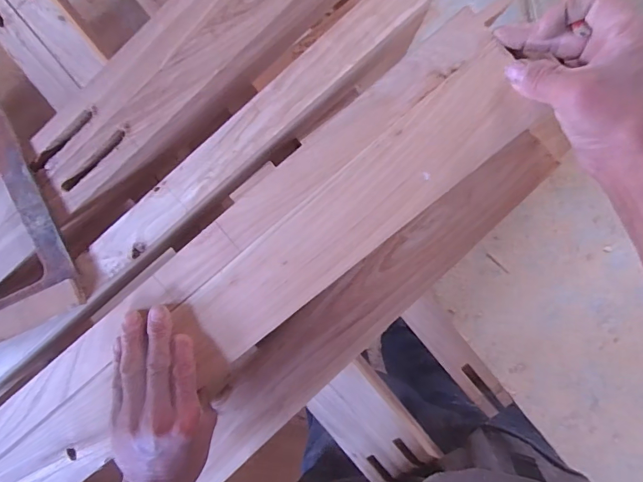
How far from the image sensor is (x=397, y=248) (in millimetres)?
416

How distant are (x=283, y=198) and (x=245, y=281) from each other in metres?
0.08

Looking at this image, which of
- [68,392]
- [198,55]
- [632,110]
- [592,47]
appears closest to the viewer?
[632,110]

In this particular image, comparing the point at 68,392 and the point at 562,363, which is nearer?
the point at 68,392

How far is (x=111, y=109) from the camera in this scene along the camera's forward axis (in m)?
0.37

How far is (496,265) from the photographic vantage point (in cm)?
130.1

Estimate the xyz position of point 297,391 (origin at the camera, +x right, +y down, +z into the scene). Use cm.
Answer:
(-2.6, 15.7, 42.7)

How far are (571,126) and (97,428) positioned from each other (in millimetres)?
484

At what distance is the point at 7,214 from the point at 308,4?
33.8 cm

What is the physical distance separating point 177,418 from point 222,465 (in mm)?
132

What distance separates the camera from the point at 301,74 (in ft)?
1.16

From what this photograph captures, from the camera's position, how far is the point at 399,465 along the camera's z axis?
18.45 inches

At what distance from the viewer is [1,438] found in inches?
15.84

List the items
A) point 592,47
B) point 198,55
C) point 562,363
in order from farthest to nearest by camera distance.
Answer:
point 562,363 > point 198,55 > point 592,47

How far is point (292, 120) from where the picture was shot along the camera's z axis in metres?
0.37

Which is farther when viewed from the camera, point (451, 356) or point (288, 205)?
point (451, 356)

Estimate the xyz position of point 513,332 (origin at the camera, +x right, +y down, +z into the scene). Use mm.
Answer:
(621, 302, 1386)

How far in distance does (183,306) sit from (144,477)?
154 mm

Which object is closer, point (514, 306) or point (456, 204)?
point (456, 204)

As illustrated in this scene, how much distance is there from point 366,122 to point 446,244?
0.464 feet

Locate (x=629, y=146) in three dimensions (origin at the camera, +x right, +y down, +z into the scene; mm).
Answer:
(203, -62, 291)

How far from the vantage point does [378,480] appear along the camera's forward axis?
47.4cm

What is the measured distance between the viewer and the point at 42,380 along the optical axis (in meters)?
0.40
